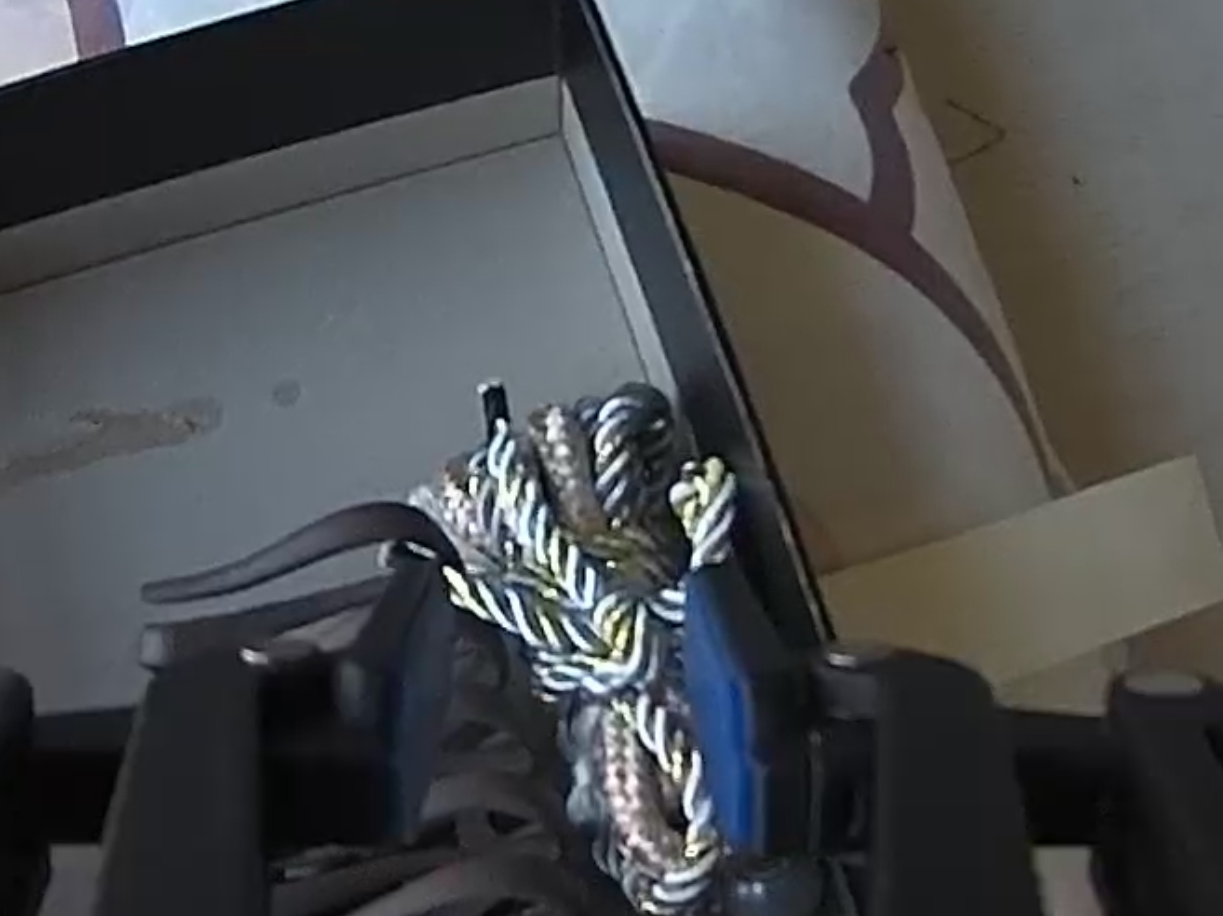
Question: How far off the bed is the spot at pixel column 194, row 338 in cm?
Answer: Approximately 0.0 centimetres.

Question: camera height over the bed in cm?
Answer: Approximately 26.2 centimetres.

